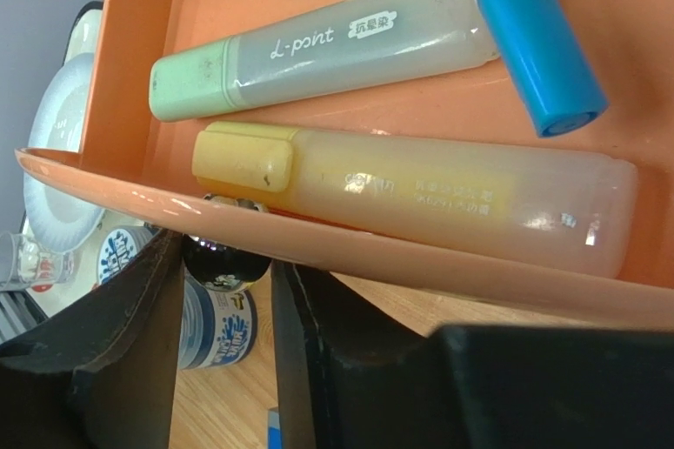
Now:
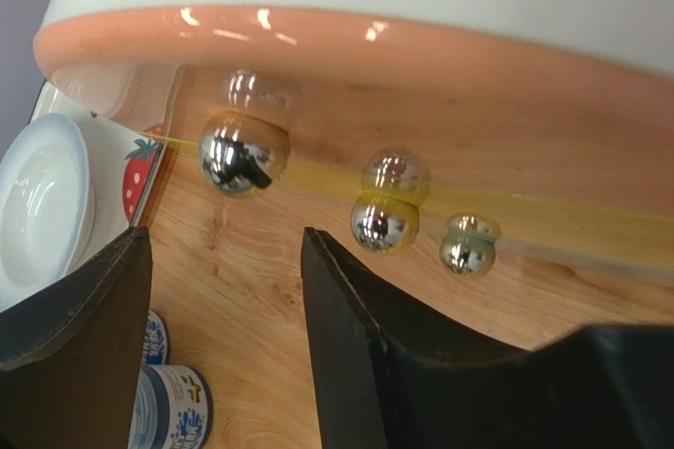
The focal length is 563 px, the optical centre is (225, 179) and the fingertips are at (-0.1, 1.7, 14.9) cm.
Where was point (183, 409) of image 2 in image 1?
[228, 315]
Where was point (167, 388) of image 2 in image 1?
[210, 295]
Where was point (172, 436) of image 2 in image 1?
[219, 340]
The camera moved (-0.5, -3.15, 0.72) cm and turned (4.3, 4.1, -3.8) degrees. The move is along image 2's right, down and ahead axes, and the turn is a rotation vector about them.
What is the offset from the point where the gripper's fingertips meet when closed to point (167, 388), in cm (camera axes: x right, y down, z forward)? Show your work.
Match in image 1: (210, 295)
Lens distortion: small
Without the rotation = (210, 295) rotated by (-4.3, -4.1, 3.8) degrees = (160, 338)
Parallax in y = 338 - 388 = -50 px
Pixels from centre = 338 - 179 = 159 px
Depth = (focal length × move down - pixels from centre × move ahead) / parallax = (563 × (-3.15) - 159 × 0.72) / (-50) = (-1773.45 - 114.48) / (-50) = -1887.93 / (-50) = 37.8 cm
Right of the camera = (x - centre x) × depth / focal length = (167 - 225) × 37.8 / 563 = -3.9 cm
Down from the camera = (y - centre y) × depth / focal length = (388 - 179) × 37.8 / 563 = 14.0 cm
Offset = (right, down, depth) - fingertips = (-3.9, 14.0, 37.8) - (-0.1, 1.7, 14.9) = (-3.8, 12.3, 22.9) cm
Between the fingers? no
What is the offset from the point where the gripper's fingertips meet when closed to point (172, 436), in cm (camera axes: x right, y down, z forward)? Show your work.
Match in image 1: (219, 340)
Lens distortion: small
Without the rotation = (219, 340) rotated by (-4.3, -4.1, 3.8) degrees = (166, 385)
Parallax in y = 385 - 436 = -51 px
Pixels from centre = 385 - 179 = 206 px
Depth = (focal length × move down - pixels from centre × move ahead) / parallax = (563 × (-3.15) - 206 × 0.72) / (-51) = (-1773.45 - 148.32) / (-51) = -1921.77 / (-51) = 37.7 cm
Right of the camera = (x - centre x) × depth / focal length = (172 - 225) × 37.7 / 563 = -3.5 cm
Down from the camera = (y - centre y) × depth / focal length = (436 - 179) × 37.7 / 563 = 17.2 cm
Offset = (right, down, depth) - fingertips = (-3.5, 17.2, 37.7) - (-0.1, 1.7, 14.9) = (-3.4, 15.5, 22.8) cm
Between the fingers? no
